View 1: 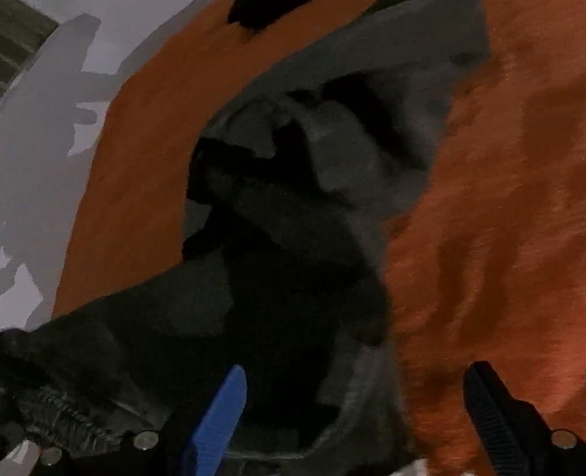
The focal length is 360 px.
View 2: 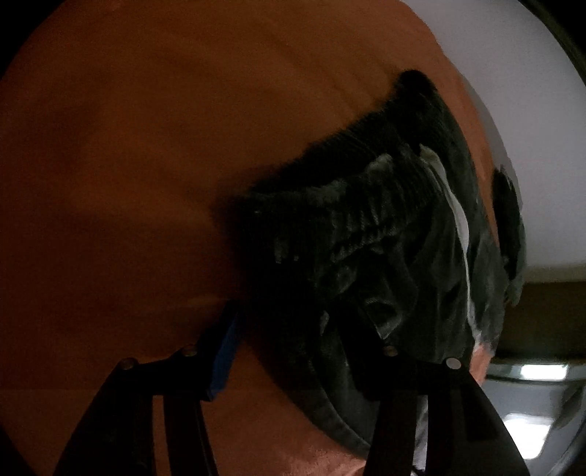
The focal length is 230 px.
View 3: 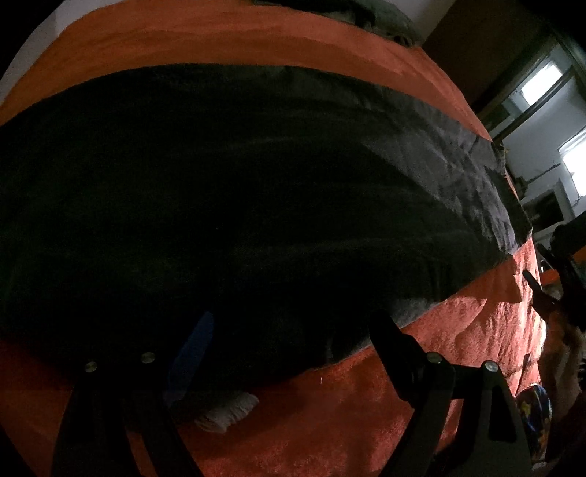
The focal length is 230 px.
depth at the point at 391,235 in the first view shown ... 8.4 inches
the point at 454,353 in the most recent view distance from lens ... 6.9 inches
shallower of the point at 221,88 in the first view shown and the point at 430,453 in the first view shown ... The point at 430,453 in the first view shown
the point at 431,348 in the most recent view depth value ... 6.6 inches
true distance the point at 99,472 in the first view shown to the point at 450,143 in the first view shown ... 9.5 inches
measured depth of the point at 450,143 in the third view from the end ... 8.4 inches
